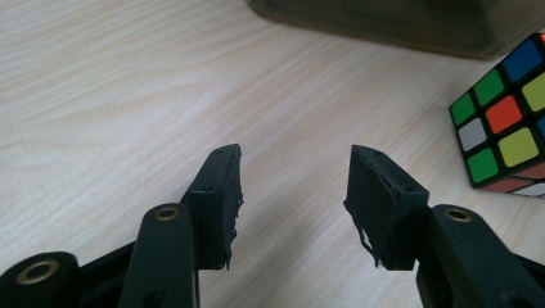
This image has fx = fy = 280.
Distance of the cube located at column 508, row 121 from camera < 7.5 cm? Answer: no
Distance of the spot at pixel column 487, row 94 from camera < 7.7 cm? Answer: no
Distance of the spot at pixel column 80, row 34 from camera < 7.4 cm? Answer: no
